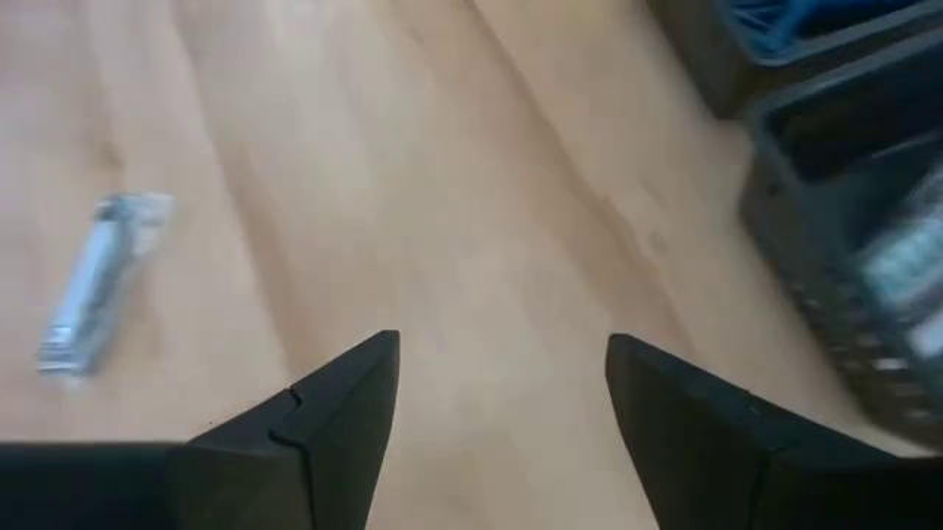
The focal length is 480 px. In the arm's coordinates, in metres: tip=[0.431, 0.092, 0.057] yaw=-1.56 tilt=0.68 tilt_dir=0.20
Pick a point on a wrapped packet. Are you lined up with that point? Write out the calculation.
Wrapped packet: pixel (95, 278)
Spot straight below the gripper: (524, 376)
Gap right in the image ≈ -0.179 m
Gap up in the image ≈ 0.041 m
Image right, in the arm's axes = (cos(yaw), sin(yaw)) = (cos(-1.56), sin(-1.56)) = (0.011, -1.000)
Image up, in the arm's axes = (-sin(yaw), cos(yaw)) = (1.000, 0.011)
Move = gap right × image right + gap up × image up = -0.179 × (0.011, -1.000) + 0.041 × (1.000, 0.011) = (0.039, 0.179) m
New position = tip + move = (0.431, 0.092) + (0.039, 0.179) = (0.470, 0.271) m
Length of the move = √(0.039² + 0.179²) = 0.183 m
Lined up (within 0.02 m)? 0.183 ≥ 0.02, so no
